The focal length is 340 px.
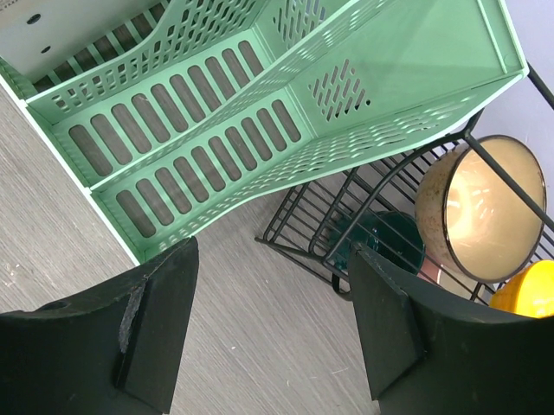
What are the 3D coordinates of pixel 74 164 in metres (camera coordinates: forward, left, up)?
(0.338, 0.204, 0.043)

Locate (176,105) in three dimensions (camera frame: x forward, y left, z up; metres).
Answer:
(0.381, 0.115, 0.115)

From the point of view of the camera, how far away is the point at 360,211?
26.7 centimetres

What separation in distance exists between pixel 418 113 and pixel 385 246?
20.7 cm

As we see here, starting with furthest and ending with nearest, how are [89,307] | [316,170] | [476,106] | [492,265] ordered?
[492,265] > [316,170] > [476,106] > [89,307]

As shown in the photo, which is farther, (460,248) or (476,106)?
(460,248)

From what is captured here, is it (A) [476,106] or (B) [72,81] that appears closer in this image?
(A) [476,106]

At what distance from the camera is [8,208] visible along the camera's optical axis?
32.8 cm

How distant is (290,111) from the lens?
432 mm

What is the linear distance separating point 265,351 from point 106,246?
23.2cm

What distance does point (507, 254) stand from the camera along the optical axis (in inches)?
12.43

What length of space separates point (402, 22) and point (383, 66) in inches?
1.59

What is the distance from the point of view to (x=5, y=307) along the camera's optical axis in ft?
1.084

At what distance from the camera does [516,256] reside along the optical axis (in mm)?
313

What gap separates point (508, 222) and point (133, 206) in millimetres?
384

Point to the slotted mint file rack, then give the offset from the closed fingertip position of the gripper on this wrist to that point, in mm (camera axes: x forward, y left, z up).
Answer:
(216, 147), offset (253, 70, 89)

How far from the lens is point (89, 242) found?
35.6 cm

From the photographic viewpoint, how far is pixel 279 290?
1.444 ft
